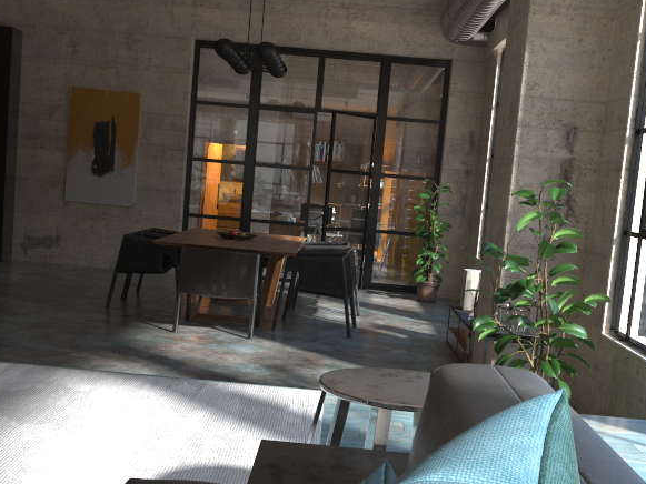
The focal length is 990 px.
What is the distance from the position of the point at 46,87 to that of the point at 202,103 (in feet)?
6.77

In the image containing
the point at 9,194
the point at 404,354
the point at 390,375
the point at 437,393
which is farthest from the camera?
the point at 9,194

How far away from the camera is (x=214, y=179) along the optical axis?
13.4 meters

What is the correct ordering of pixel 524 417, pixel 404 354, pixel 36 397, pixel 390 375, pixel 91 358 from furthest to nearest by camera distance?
pixel 404 354
pixel 91 358
pixel 36 397
pixel 390 375
pixel 524 417

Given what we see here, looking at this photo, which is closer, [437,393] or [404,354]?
[437,393]

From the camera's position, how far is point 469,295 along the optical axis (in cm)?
904

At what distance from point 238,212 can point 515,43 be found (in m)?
6.82

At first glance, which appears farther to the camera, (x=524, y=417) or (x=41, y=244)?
(x=41, y=244)

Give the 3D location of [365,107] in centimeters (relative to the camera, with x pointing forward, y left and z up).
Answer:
(1325, -56, 179)

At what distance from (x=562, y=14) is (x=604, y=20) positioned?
281 mm

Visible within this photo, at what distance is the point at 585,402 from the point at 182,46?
8312 millimetres

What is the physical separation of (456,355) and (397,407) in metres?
6.36

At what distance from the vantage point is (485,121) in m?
12.5

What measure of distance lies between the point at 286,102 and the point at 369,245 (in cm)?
222

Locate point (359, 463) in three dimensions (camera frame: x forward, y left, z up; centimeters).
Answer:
(208, -8, -47)

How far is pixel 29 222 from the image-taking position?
13.2 meters

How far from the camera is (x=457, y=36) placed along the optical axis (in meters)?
11.5

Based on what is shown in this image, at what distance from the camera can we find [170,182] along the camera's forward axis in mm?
13127

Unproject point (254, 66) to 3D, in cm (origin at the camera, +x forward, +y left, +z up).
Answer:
(998, 69, 176)

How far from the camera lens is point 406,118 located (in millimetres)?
13236

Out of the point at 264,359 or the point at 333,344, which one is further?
the point at 333,344

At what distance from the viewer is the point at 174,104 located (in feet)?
42.8

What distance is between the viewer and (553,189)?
18.9 ft
